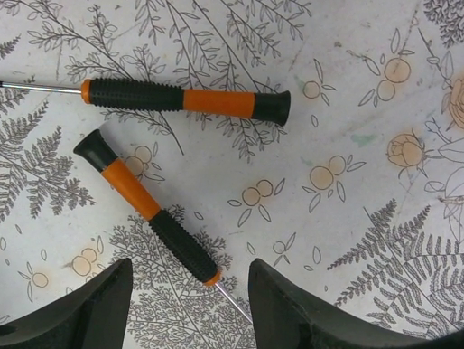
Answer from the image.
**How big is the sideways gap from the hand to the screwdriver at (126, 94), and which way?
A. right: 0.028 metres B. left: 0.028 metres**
B.

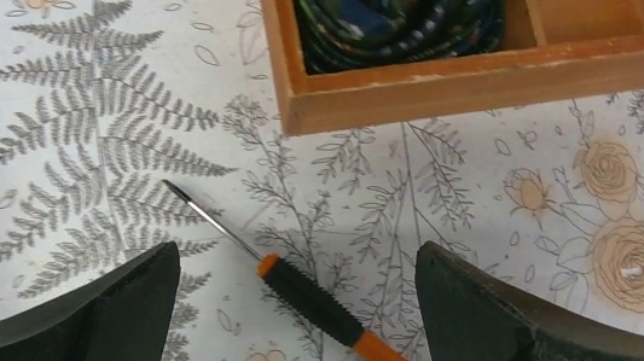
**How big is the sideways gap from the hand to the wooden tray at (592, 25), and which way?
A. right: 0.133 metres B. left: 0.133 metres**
A.

